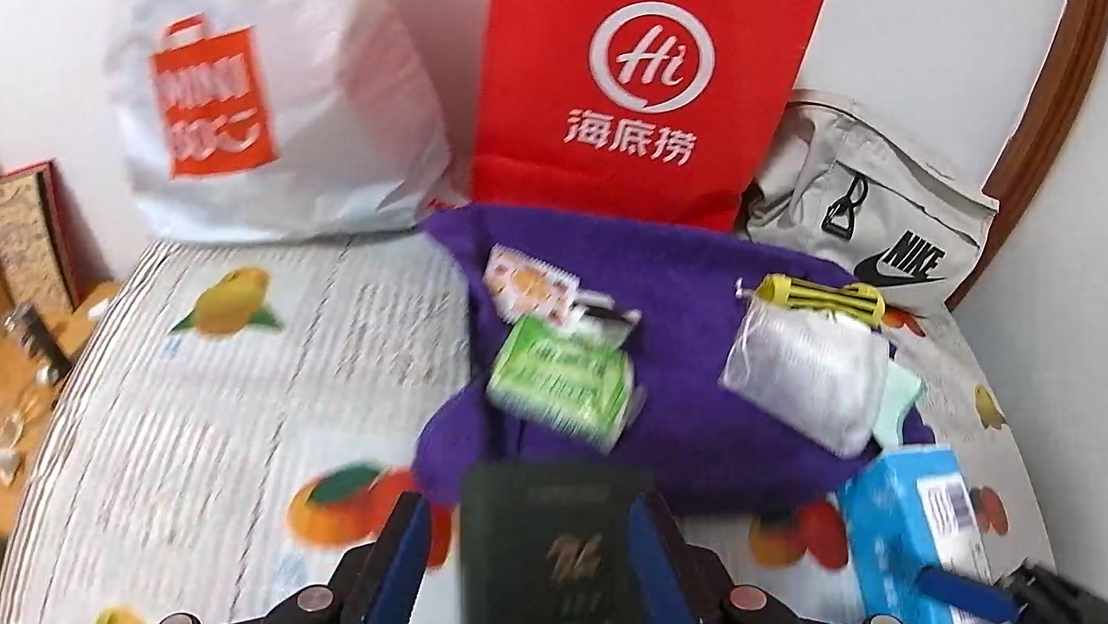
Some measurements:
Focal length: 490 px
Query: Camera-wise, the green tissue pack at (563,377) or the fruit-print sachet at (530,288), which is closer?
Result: The green tissue pack.
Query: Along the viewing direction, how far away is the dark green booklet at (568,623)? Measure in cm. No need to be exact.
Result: Maybe 15 cm.
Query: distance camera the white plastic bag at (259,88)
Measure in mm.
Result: 200 mm from the camera.
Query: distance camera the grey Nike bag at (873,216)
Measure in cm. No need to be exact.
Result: The grey Nike bag at (873,216) sits about 35 cm away.
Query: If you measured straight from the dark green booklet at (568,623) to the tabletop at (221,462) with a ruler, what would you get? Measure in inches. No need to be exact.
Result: I get 8 in.
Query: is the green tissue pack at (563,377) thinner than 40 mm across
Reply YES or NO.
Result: NO
